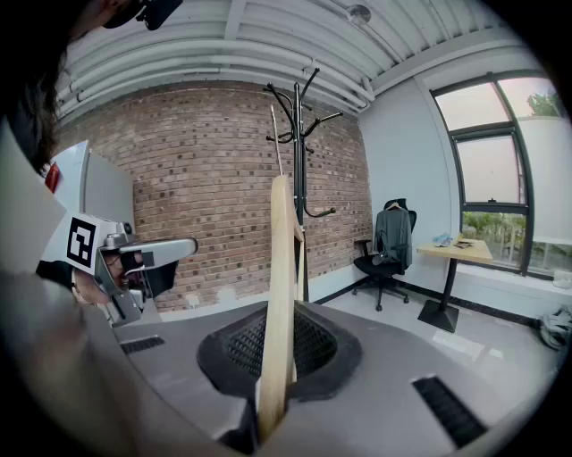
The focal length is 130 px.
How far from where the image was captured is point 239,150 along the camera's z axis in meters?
1.013

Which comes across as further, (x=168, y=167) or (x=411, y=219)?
(x=411, y=219)

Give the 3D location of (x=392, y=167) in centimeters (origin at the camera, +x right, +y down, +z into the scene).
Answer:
(140.1, -82.7, 142.5)

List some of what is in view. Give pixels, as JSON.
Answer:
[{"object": "pale wooden clothes hanger", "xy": [278, 260]}]

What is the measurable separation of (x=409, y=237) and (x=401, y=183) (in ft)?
2.382

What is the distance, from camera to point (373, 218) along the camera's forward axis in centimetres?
184.3

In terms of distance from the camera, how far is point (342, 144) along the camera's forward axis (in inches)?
59.44

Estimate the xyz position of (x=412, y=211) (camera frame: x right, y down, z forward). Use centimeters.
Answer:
(140.1, -20.7, 118.0)

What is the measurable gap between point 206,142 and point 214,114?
0.297m

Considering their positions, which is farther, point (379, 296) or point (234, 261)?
point (379, 296)

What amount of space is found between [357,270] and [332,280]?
453mm

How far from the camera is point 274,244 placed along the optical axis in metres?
0.100

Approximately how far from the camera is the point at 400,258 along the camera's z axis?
1.139 meters

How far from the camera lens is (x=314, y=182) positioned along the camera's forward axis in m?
1.345

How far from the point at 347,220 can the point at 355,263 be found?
1.853ft

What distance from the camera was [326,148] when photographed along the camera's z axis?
1.396 meters

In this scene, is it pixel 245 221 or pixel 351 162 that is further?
pixel 351 162

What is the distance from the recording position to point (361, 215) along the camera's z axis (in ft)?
5.658
